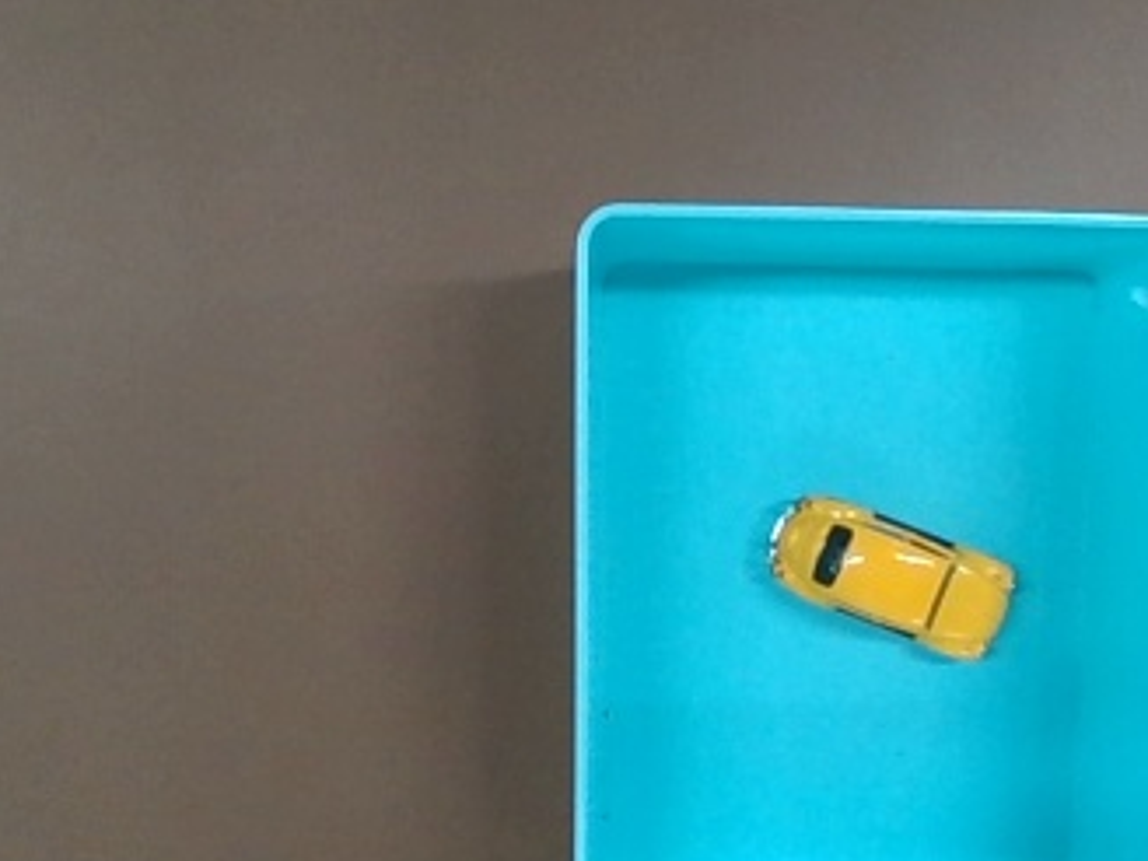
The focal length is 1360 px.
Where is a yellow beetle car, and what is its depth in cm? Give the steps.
Location: (852, 558)
Opposite edges: (773, 530), (1002, 618)
Apparent size = √((1002 - 773)² + (618 - 530)²) = 245 px
Physical size ≈ 10.6 cm
Distance = focal length × physical size / apparent size = 1360 × 10.6 / 245 = 58.8 cm
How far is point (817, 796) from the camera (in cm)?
62.4
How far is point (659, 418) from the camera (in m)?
0.600
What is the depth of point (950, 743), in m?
0.626
